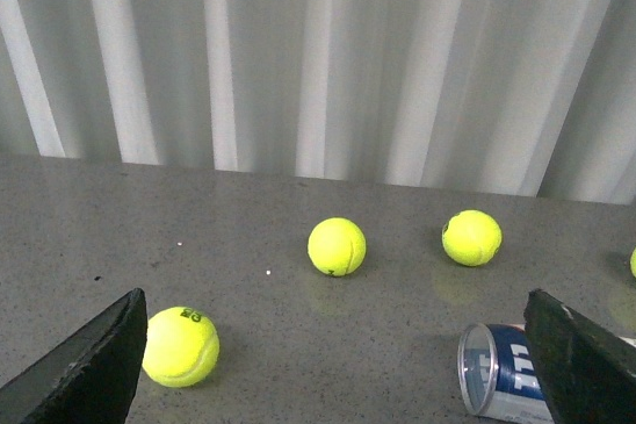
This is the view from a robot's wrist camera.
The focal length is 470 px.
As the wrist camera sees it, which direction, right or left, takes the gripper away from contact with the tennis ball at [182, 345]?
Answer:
Right
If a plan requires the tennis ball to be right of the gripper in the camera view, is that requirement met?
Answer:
No
